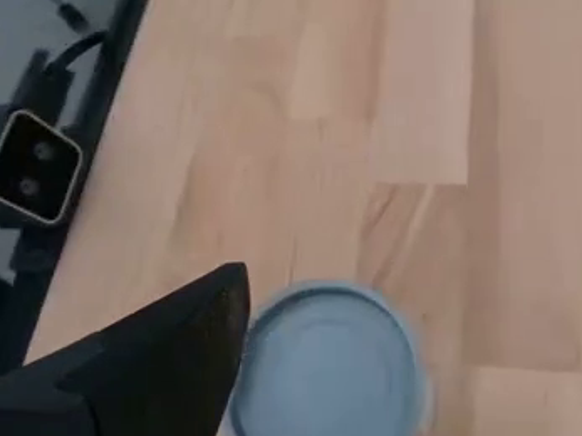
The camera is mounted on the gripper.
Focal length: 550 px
How far off is the lone can at (327,399) from whoever took this picture? [mm] Format: JSON -> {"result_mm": 165}
Estimate how far the surface at (453,228) lies from the lone can at (327,399) in the physical scene. [mm] Format: JSON -> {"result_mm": 99}
Where along the depth axis is the surface at (9,4), counting from the camera? [mm] Format: JSON -> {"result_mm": 1691}
Guess how far the surface at (416,153) is from the lens. [mm] Format: JSON -> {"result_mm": 246}
Which of the surface at (453,228) and the surface at (9,295) is the camera farther from? Format: JSON -> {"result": "surface at (9,295)"}
Quick check: how far is the surface at (566,254) from the surface at (9,4)? [mm] Format: JSON -> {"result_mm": 1857}
What's the depth to the surface at (566,254)? [mm] Format: JSON -> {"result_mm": 209}
